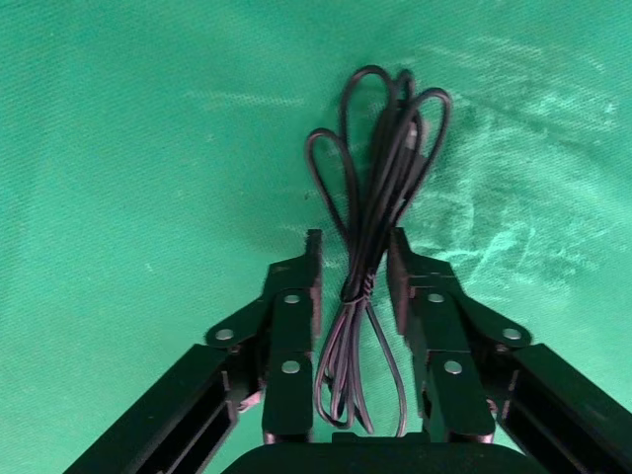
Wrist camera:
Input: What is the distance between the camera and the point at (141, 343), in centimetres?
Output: It's about 17.5 cm away.
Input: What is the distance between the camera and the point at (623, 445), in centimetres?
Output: It's about 6.8 cm away.
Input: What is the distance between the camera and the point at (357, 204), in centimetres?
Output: It's about 16.4 cm away.
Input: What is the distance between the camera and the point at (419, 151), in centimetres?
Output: It's about 16.1 cm away.
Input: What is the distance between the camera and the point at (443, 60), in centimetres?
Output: It's about 15.3 cm away.
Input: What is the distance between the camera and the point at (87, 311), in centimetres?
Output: It's about 16.7 cm away.
